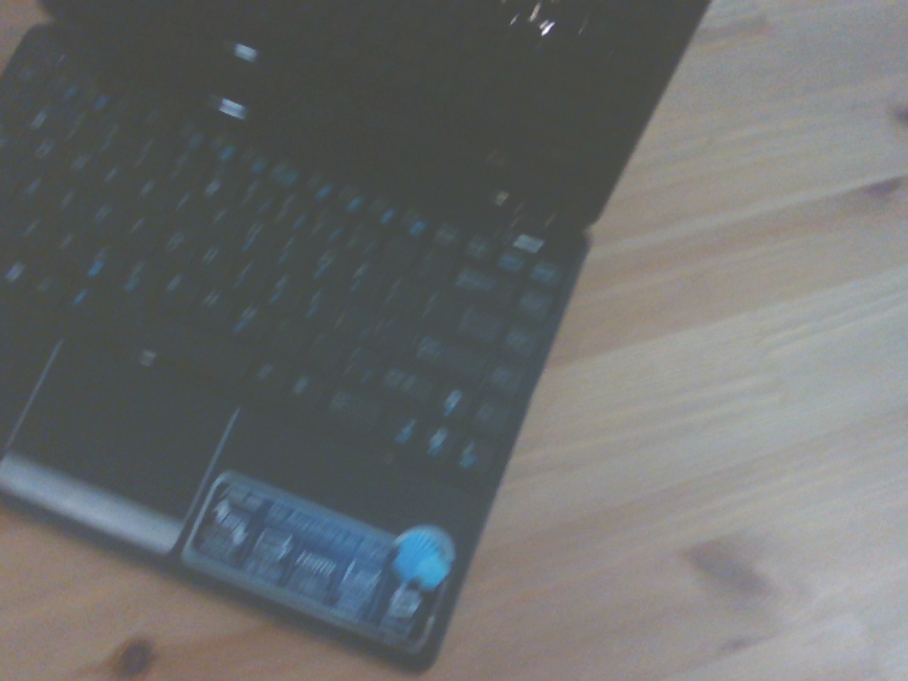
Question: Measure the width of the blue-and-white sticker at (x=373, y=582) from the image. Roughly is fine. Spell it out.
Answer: four centimetres

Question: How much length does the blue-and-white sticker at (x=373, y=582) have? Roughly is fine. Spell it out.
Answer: eleven centimetres

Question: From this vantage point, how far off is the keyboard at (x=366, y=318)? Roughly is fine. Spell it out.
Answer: thirty-nine centimetres

